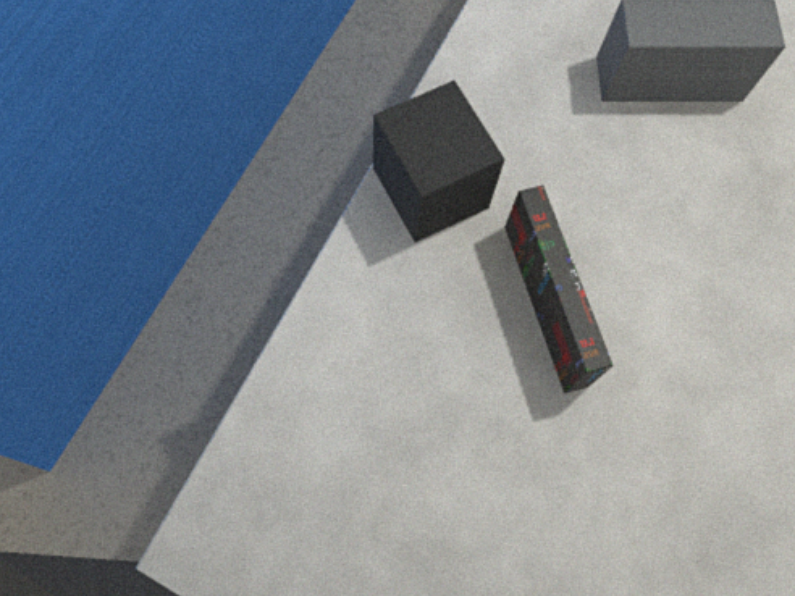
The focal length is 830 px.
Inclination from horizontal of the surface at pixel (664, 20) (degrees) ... 0 degrees
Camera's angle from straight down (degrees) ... 18 degrees
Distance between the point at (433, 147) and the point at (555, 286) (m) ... 0.131 metres
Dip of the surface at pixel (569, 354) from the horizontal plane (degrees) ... 90 degrees
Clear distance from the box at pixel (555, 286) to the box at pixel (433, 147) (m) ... 0.020 metres
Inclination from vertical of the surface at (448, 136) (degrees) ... 90 degrees
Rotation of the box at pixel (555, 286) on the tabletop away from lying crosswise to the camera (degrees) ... 75 degrees
